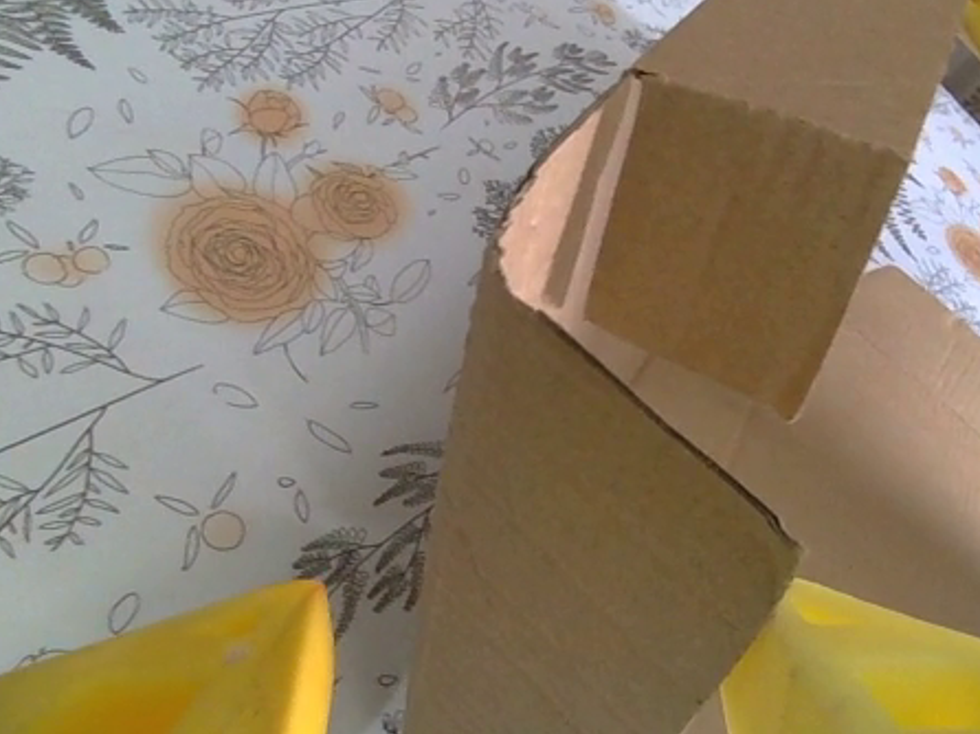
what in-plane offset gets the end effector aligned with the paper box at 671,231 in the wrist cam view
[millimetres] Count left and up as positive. [-21, 27]
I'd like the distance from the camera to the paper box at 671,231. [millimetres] 123
